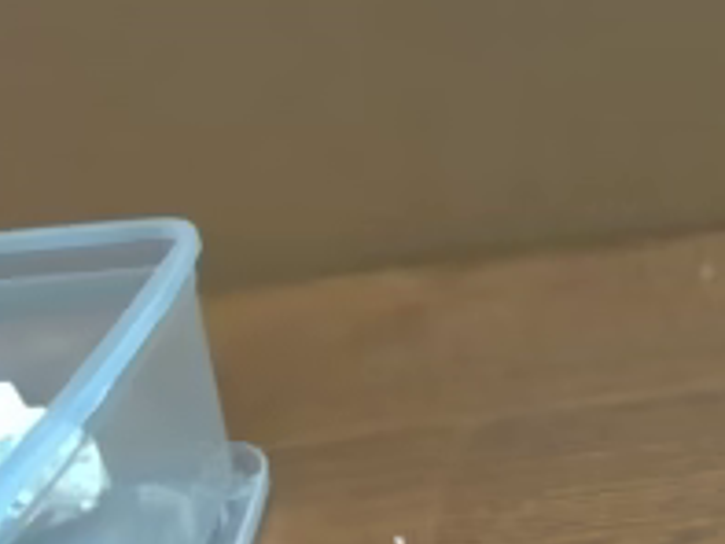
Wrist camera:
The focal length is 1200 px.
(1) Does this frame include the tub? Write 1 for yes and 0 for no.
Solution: 1
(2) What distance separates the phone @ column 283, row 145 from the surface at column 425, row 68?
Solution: Not in frame
